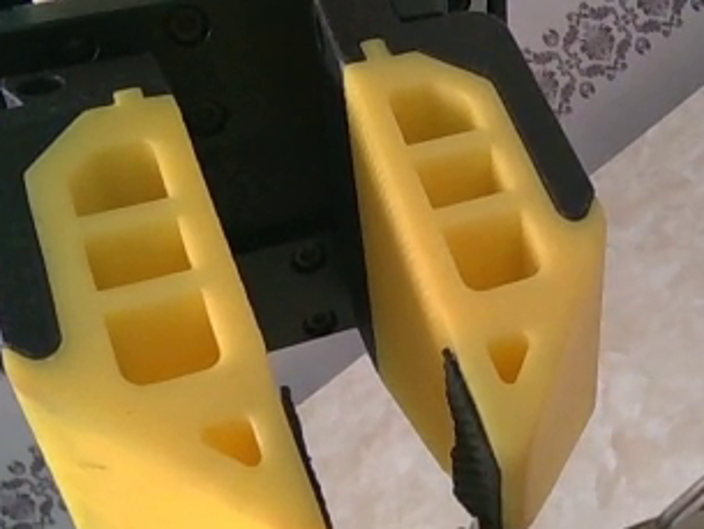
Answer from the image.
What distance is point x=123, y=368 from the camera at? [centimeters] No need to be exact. 10 centimetres
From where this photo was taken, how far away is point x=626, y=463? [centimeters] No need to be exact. 47 centimetres
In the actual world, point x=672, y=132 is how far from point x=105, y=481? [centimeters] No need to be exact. 67 centimetres
